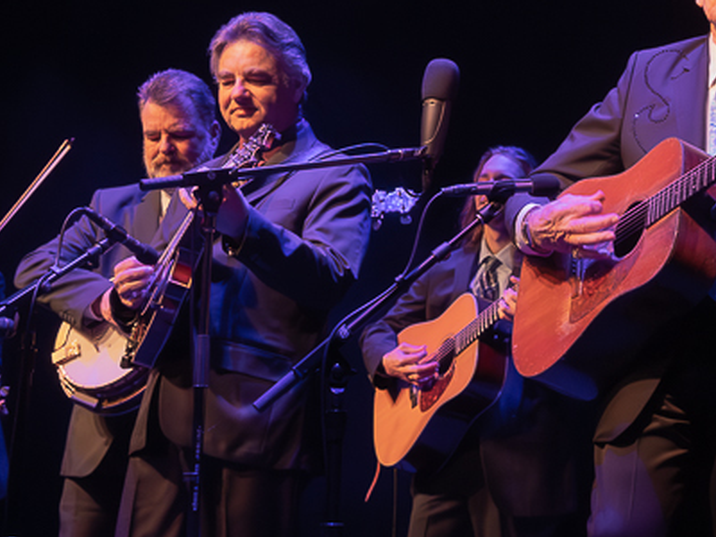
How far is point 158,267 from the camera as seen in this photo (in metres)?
3.60

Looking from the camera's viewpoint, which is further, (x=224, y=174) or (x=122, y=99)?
(x=122, y=99)

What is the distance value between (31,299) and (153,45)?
2401mm

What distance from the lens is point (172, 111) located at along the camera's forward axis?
4.46 meters

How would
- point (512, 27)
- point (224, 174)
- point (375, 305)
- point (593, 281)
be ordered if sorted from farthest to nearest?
point (512, 27)
point (375, 305)
point (224, 174)
point (593, 281)

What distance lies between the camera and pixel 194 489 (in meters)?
3.03

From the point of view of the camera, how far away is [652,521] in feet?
7.25

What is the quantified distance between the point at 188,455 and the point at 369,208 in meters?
0.97

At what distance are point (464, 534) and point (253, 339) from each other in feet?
3.38

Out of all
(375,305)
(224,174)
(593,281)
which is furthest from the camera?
(375,305)

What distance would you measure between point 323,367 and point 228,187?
684 millimetres

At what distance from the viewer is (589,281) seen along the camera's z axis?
2.40 m

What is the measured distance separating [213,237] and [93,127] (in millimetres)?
3272

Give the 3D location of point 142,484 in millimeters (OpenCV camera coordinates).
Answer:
(-620, 626, 3628)

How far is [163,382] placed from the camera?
141 inches

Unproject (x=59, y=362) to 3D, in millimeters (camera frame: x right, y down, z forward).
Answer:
(-987, 312, 4188)

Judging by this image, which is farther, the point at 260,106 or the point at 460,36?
the point at 460,36

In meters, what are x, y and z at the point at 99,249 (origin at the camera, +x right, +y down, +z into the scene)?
(-0.81, -0.06, 3.92)

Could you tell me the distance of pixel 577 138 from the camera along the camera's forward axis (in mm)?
2698

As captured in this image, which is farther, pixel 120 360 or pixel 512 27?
pixel 512 27

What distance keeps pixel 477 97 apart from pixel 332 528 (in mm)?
2704

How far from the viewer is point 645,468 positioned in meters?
2.24

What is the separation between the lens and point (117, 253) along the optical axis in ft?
14.1
